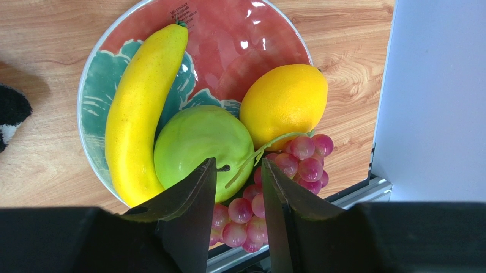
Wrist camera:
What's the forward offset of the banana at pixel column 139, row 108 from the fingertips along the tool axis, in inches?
1.3 in
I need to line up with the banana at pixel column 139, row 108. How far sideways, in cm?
6.5 cm to the left
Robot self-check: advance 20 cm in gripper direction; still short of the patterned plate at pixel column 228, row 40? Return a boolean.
false
